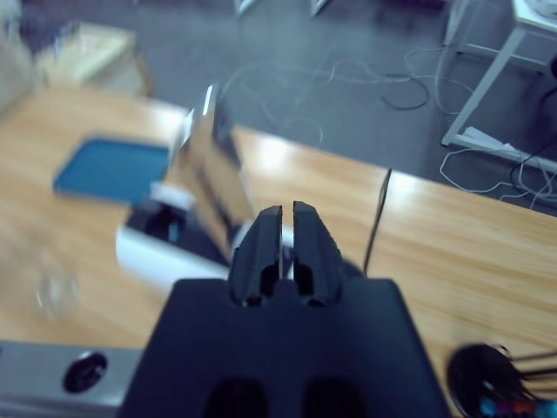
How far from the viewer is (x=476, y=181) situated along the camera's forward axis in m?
1.51

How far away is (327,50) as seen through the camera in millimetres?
2243

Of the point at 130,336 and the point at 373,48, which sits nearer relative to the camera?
the point at 130,336

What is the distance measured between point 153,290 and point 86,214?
23.4 cm

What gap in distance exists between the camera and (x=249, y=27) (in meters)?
2.47

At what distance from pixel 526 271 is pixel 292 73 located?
6.900 feet

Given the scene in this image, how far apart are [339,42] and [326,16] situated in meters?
0.52

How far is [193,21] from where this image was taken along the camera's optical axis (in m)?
2.56

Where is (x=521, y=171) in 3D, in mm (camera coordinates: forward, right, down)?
(1515, 1410, -297)

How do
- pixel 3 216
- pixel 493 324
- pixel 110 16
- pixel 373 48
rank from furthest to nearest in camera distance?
pixel 110 16, pixel 373 48, pixel 3 216, pixel 493 324

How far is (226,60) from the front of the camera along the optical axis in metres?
2.19

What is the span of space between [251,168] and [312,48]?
222.1 centimetres

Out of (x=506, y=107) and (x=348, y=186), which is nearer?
(x=348, y=186)

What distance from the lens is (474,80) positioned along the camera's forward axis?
6.586 feet

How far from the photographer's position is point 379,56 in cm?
219.6

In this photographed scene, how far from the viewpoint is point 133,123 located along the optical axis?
0.65 m

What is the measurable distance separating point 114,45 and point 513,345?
1.86 metres

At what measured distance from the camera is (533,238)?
1.582ft

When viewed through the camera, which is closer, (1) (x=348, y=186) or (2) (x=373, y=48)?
(1) (x=348, y=186)

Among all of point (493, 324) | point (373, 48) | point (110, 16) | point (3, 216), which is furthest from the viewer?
point (110, 16)

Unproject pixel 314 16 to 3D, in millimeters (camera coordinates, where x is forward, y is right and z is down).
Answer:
(2564, 292, -2038)

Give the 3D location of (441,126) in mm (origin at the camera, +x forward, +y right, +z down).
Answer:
(1743, 1058, -637)

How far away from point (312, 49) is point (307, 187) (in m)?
2.24
